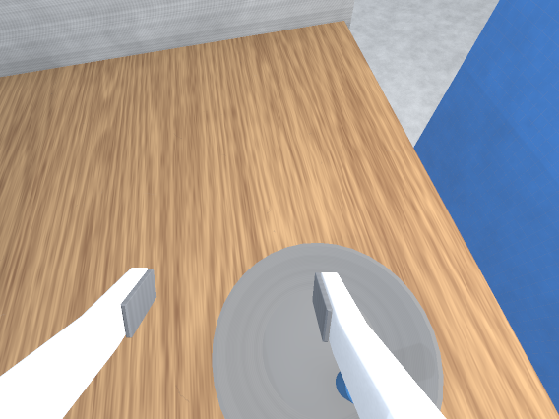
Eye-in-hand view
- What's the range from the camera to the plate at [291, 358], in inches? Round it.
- 9 in from the camera.
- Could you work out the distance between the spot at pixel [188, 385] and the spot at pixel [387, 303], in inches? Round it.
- I get 7 in.
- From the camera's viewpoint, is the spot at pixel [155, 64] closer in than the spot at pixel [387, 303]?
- no
